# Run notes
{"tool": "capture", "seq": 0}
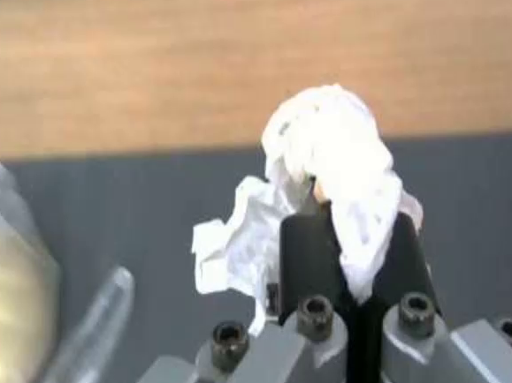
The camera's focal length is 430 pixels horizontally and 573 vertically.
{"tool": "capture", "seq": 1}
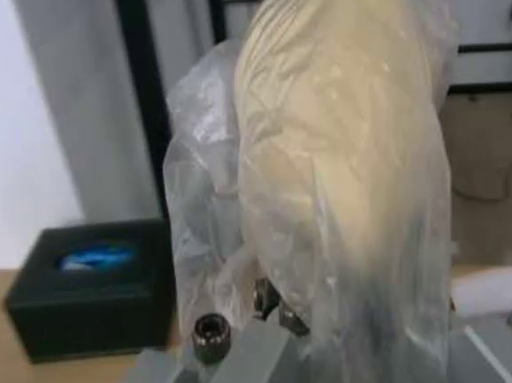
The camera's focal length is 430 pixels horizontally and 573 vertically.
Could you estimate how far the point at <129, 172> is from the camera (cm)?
88.5
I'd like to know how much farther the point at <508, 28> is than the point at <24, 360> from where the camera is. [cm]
194.2
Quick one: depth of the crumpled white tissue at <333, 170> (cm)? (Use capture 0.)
12.3
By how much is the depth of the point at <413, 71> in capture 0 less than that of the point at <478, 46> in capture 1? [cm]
239.0
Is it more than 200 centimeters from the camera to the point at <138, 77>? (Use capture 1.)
no
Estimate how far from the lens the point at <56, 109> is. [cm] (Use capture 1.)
68.1
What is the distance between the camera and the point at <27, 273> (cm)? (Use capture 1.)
64.0
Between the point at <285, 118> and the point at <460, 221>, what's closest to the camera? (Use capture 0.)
point at <285, 118>
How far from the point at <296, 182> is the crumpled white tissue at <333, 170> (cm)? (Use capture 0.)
1.7
